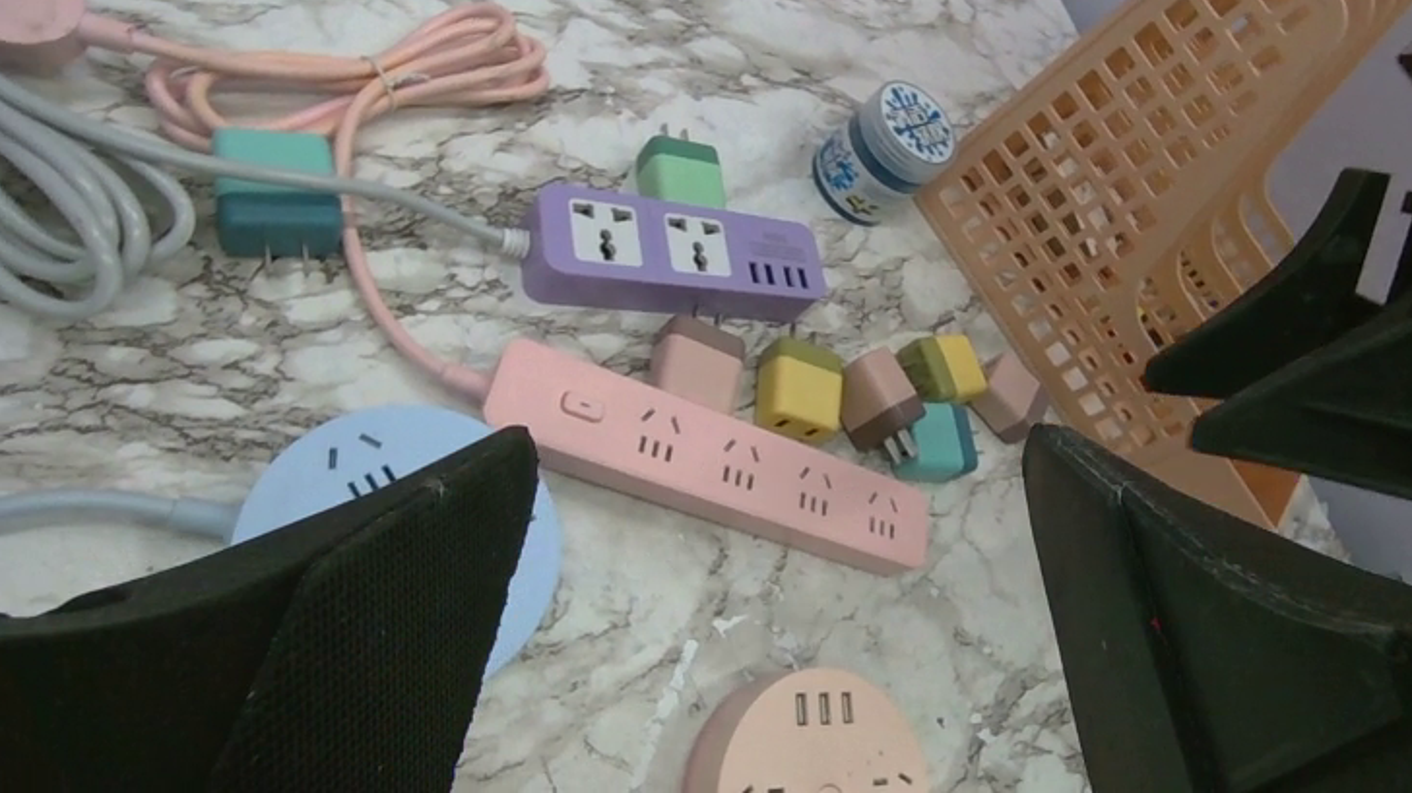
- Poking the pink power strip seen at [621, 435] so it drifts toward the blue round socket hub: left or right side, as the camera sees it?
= right
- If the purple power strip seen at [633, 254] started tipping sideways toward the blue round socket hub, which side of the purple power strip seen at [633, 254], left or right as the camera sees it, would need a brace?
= left
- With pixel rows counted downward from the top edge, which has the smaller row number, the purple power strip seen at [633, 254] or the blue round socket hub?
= the purple power strip
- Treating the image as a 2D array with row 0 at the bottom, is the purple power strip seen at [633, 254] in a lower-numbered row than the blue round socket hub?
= no
